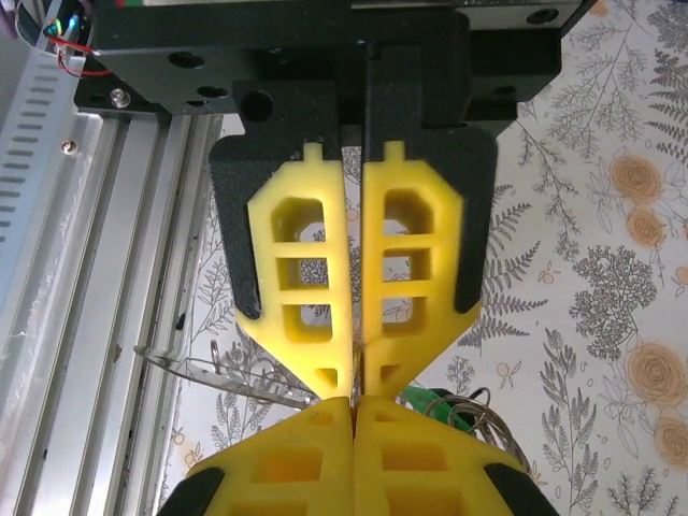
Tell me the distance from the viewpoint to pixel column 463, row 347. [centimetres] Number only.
27.3
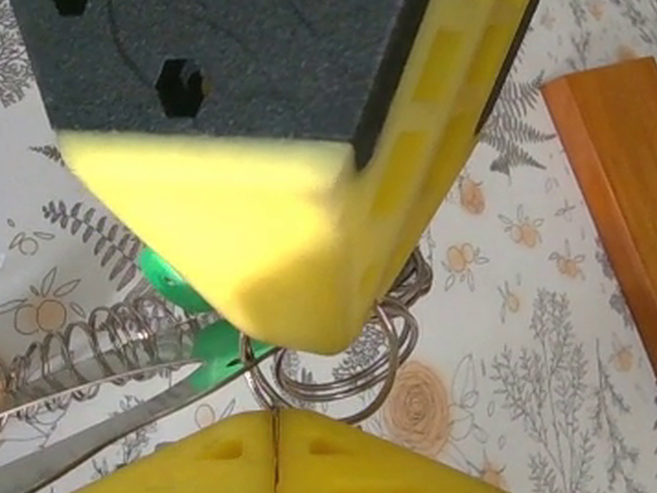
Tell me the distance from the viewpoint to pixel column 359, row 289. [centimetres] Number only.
8.3
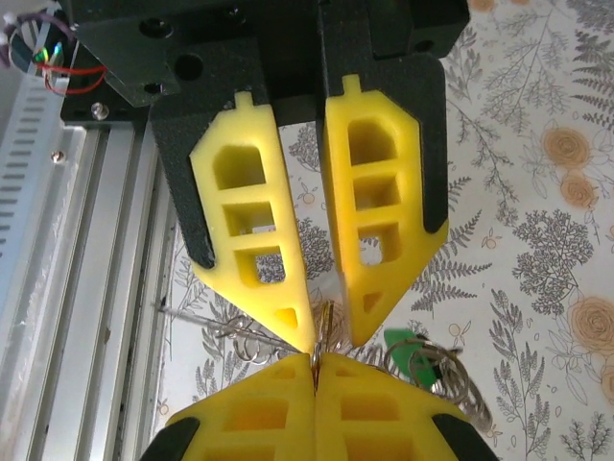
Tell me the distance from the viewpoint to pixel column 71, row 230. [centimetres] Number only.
28.5
